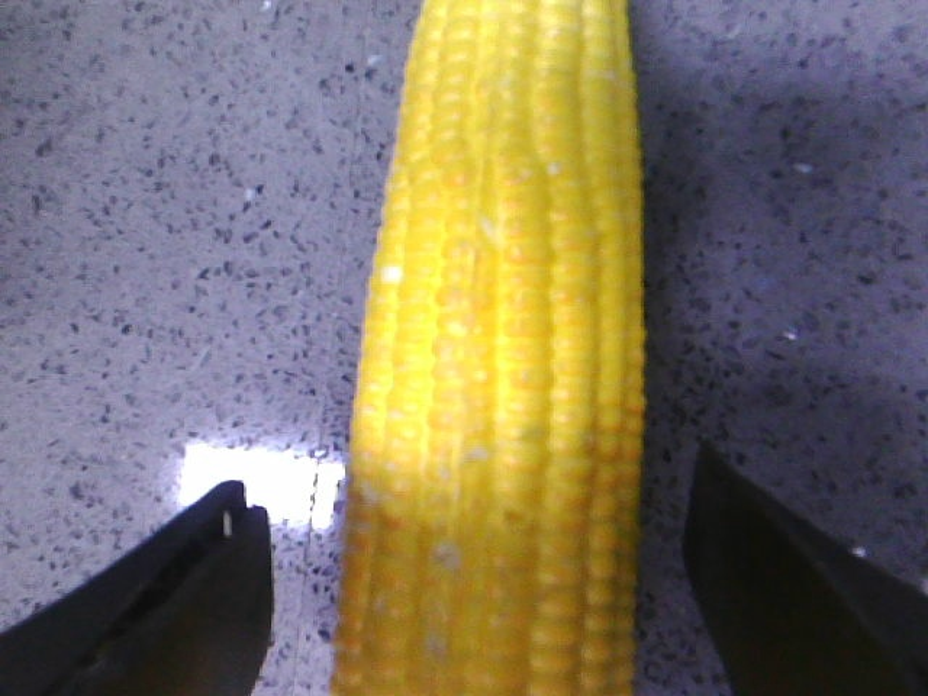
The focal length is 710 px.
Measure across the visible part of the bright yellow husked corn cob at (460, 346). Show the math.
Physical span: about 4.7 cm
Endpoints: (363, 343), (641, 354)
Span in pixels = sqrt((641 - 363)^2 + (354 - 343)^2) = 278 px
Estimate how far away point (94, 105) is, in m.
0.17
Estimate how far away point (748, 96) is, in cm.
15.2
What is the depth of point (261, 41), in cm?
16.7
